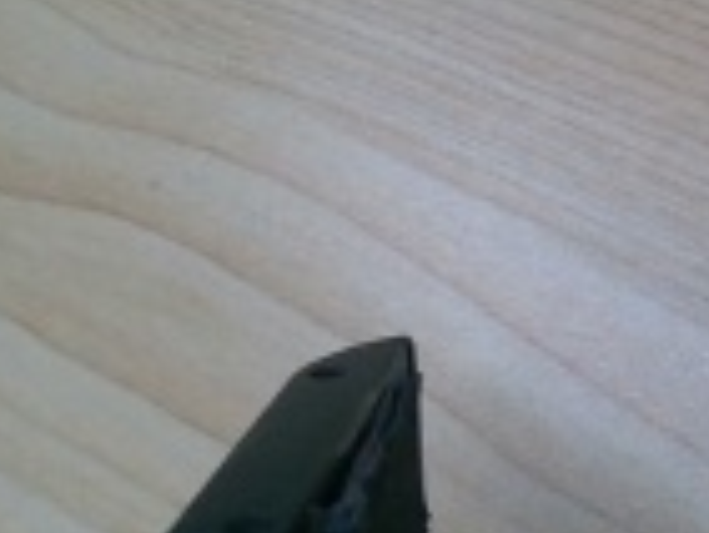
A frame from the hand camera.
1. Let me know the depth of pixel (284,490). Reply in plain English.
From where the picture was taken, pixel (284,490) is about 7.3 centimeters away.
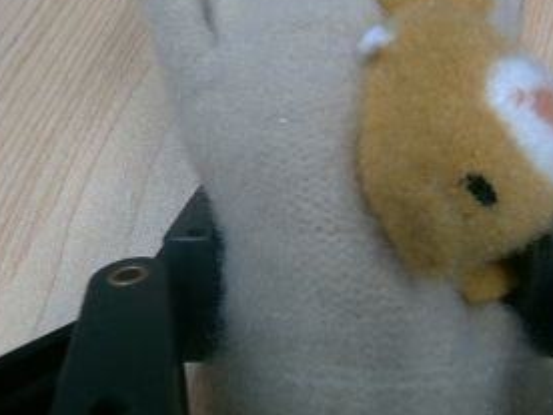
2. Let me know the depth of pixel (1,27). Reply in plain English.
From where the picture was taken, pixel (1,27) is about 14.5 centimeters away.
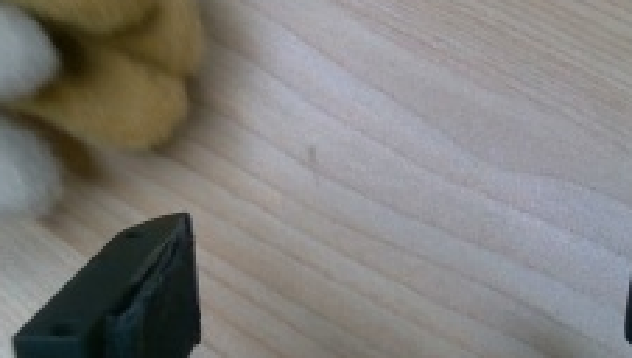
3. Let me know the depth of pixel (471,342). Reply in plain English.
From where the picture was taken, pixel (471,342) is about 12.3 centimeters away.
